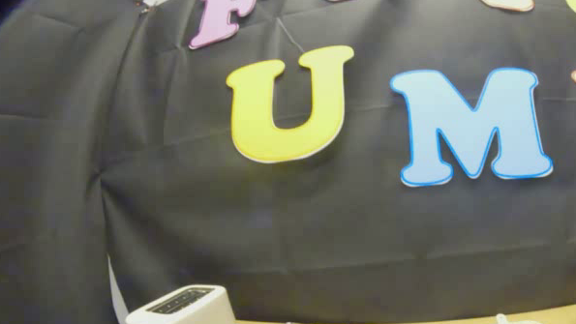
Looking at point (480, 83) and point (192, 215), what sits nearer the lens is point (480, 83).
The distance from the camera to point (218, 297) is 59.4 cm.
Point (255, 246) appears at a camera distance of 78.6 cm.
